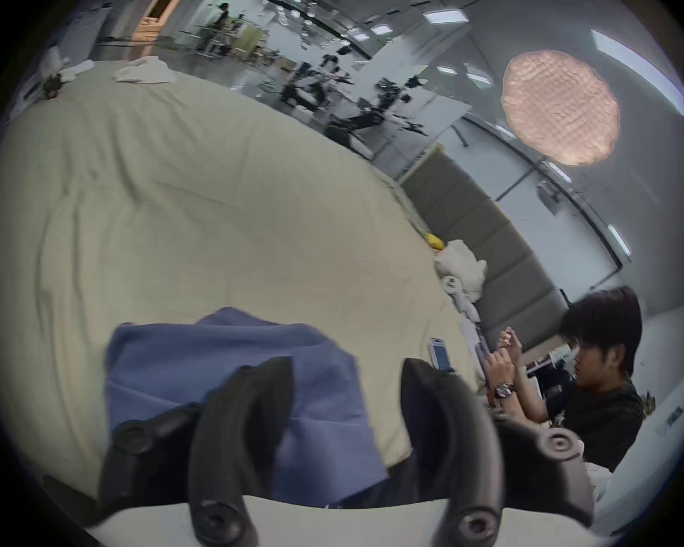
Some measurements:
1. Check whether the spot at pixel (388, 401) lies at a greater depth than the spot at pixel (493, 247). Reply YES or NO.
NO.
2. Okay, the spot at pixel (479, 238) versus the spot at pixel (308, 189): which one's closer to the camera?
The spot at pixel (308, 189).
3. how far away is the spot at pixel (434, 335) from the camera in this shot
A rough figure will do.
Roughly 16 inches.
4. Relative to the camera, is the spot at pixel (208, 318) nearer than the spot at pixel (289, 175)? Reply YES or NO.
YES.
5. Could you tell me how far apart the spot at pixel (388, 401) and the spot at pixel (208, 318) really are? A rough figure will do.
Roughly 9 inches.
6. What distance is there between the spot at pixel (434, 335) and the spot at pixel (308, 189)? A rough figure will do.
Roughly 15 inches.
